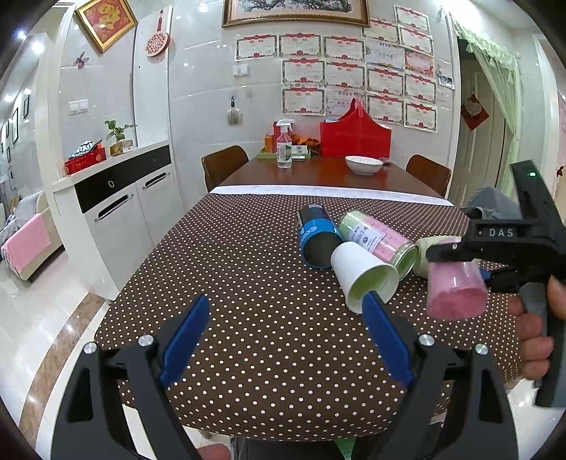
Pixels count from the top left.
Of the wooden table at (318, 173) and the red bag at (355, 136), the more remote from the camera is the red bag.
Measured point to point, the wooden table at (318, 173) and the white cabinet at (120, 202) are 41.6 inches apart.
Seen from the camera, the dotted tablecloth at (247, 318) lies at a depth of 10.1 inches.
